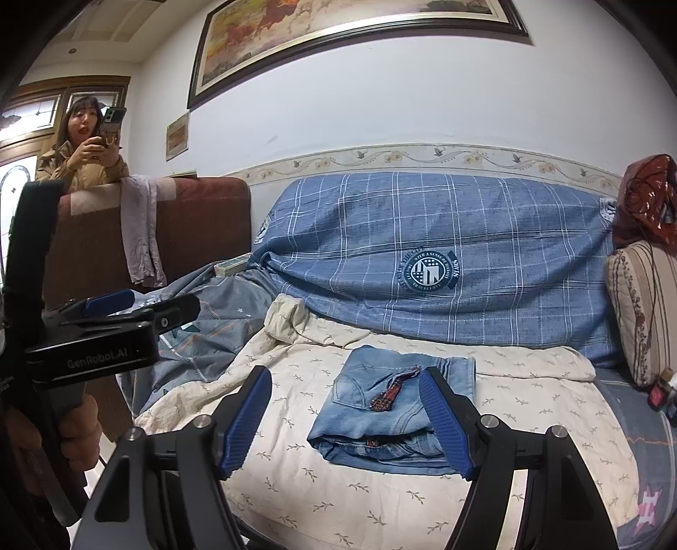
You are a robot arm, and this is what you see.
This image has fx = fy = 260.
1. Pixel [330, 286] and the brown headboard near [198, 228]: which one is nearer to the camera? Answer in JSON.
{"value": "pixel [330, 286]"}
2. Pixel [194, 191] vs pixel [487, 359], which is nearer the lens? Answer in JSON.
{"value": "pixel [487, 359]"}
3. hey which is further back, pixel [205, 121] or pixel [275, 214]
Answer in JSON.
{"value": "pixel [205, 121]"}
4. How long would a straight line from the brown headboard near [198, 228] to pixel [487, 359] be? Give it in millimeters. Answer in JSON.
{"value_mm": 1090}
5. Which one is closer to the lens, pixel [518, 314] or pixel [338, 246], in this image? Answer in JSON.
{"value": "pixel [518, 314]"}
